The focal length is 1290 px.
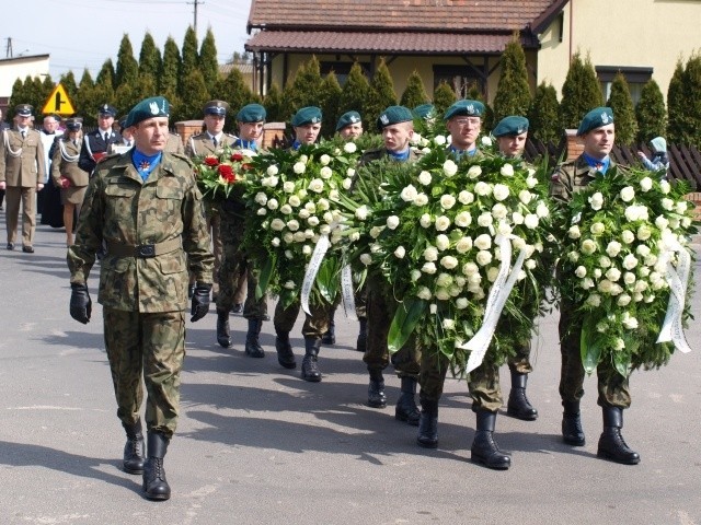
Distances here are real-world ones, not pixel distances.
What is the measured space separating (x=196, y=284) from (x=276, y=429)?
145cm

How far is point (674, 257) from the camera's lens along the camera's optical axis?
7.39m

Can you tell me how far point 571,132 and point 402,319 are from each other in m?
15.1

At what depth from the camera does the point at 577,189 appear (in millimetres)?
7676

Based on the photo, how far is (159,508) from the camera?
629 cm

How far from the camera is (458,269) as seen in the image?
7016 millimetres

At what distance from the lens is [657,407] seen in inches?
351

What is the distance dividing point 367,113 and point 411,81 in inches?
49.0

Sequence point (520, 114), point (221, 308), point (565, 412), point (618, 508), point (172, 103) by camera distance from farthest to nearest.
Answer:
point (172, 103) → point (520, 114) → point (221, 308) → point (565, 412) → point (618, 508)

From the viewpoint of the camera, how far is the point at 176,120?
34.9 metres

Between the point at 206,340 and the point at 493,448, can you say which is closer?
the point at 493,448

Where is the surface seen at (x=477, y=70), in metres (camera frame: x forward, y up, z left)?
(36.72, 5.47, -3.60)

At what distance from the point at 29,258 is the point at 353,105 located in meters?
13.9

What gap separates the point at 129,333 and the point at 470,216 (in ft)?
6.29

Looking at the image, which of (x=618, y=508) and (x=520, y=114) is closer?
(x=618, y=508)

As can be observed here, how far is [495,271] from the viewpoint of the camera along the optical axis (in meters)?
7.03

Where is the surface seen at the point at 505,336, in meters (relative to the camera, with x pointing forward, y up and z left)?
(7.20, -0.41, -0.86)

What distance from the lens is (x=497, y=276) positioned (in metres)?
7.01

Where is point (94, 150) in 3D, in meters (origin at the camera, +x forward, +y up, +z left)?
(17.34, 1.51, 3.44)

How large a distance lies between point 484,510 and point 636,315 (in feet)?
5.32

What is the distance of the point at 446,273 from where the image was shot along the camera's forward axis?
6.99 meters

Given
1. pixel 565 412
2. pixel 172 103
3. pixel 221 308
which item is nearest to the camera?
pixel 565 412

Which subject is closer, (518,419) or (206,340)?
(518,419)
